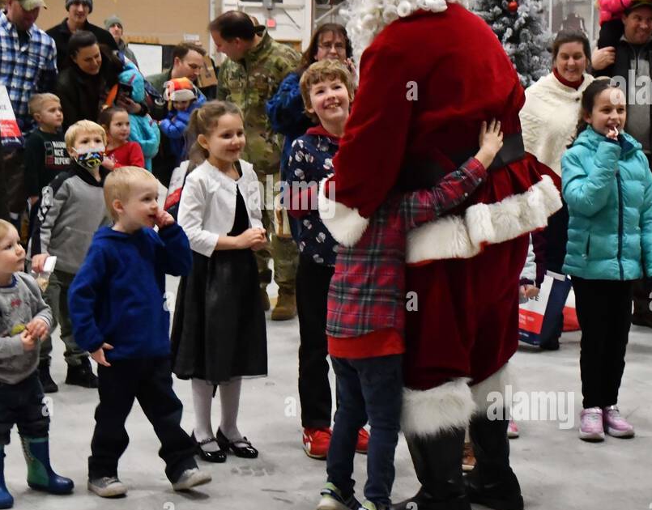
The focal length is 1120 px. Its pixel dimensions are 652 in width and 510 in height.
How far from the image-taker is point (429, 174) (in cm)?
322

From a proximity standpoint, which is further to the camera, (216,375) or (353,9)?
(216,375)

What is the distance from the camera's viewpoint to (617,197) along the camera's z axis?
4476mm

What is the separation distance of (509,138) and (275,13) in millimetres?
17445

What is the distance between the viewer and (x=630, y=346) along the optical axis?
615 cm

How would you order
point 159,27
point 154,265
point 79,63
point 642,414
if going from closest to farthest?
point 154,265
point 642,414
point 79,63
point 159,27

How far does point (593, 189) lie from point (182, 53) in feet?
13.7

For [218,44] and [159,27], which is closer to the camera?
[218,44]

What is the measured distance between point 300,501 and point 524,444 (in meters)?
1.10

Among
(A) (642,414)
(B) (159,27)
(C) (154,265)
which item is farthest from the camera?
(B) (159,27)

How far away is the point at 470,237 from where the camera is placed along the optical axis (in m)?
3.16

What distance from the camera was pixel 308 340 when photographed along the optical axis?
414 centimetres

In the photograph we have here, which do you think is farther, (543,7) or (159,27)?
(159,27)

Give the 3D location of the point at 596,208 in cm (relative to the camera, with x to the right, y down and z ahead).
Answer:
(106, -18, 441)

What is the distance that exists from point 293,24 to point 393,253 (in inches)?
703

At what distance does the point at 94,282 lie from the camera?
3.57 m

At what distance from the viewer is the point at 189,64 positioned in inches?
300

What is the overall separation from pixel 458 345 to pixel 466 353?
0.05 m

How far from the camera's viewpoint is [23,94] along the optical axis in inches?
245

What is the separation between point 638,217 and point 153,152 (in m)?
3.51

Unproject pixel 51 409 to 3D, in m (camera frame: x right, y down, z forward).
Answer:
(-1.17, 0.66, 4.77)

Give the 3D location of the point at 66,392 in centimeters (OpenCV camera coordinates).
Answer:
(-118, 62, 506)

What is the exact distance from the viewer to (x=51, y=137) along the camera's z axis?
573 centimetres
